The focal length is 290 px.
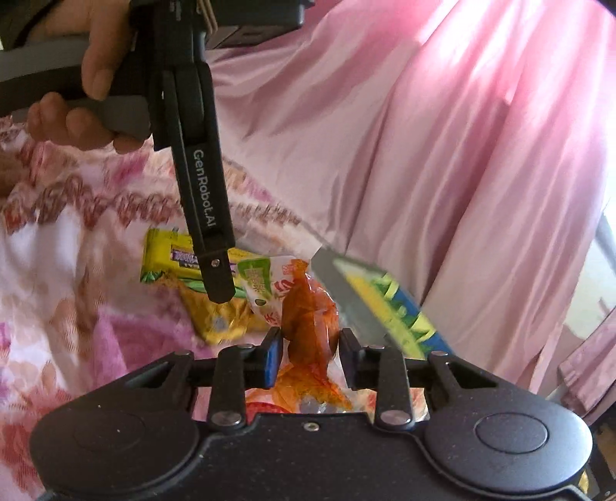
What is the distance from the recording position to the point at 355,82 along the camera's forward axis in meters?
0.636

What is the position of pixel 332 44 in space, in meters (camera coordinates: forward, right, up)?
(0.554, 0.051, 0.548)

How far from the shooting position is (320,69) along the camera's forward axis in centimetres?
59.2

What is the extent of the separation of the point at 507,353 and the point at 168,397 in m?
0.583

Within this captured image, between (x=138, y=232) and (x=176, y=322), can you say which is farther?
(x=138, y=232)

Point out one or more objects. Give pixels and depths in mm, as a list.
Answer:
- crinkled orange snack packet [308,316]: 136 mm
- pink curtain [424,135]: 555 mm
- yellow packet [169,258]: 173 mm

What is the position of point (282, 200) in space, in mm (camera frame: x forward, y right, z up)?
(592, -60, 136)

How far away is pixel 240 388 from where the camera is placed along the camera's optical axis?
69 millimetres

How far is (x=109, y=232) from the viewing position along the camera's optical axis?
197 mm

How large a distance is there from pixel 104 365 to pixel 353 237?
57.5 centimetres

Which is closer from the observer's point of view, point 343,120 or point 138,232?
point 138,232

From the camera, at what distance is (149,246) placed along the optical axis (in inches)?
6.78

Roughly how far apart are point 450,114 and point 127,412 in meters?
0.721

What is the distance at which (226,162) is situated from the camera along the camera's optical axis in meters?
0.519

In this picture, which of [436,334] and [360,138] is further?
[360,138]

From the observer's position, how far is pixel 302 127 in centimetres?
66.7

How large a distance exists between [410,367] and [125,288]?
0.637 feet

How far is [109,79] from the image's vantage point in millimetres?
88
